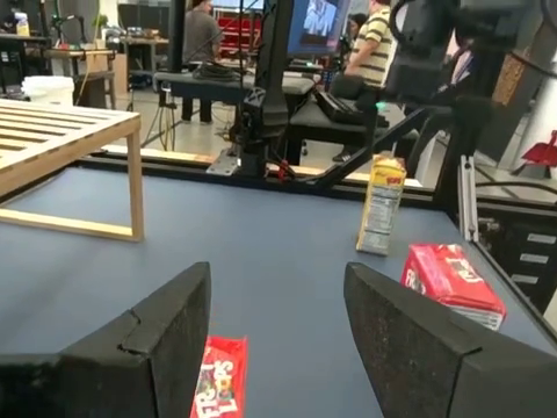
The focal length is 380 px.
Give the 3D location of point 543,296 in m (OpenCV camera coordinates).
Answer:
(0.492, 0.164, 0.740)

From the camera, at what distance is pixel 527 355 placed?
0.060 metres

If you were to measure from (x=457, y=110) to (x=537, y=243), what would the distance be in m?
0.285

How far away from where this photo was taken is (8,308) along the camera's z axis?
34.6 centimetres

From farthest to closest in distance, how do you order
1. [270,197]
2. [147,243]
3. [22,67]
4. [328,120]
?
[22,67] > [328,120] > [270,197] > [147,243]

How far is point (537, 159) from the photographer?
3.918 metres

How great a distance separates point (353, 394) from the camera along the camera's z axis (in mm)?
311

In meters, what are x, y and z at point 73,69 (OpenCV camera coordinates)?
(-2.290, -1.565, 3.996)

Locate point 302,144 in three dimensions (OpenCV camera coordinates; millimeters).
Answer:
(67, -190, 1123)

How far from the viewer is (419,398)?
0.071 metres

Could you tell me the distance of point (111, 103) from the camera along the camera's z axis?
457.9 centimetres

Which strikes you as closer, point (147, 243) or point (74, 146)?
point (74, 146)

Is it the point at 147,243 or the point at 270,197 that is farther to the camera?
the point at 270,197

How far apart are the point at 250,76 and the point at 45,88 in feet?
9.514

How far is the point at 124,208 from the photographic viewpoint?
57.8cm

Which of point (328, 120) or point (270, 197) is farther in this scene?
point (328, 120)

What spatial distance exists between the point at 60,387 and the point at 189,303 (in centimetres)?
4.5

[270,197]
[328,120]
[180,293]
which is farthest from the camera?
[328,120]

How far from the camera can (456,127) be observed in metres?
0.651

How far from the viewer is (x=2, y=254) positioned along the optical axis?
0.425 metres

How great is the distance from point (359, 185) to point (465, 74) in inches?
9.84

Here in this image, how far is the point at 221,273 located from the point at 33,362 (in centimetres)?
42.3

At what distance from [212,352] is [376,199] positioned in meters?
0.370
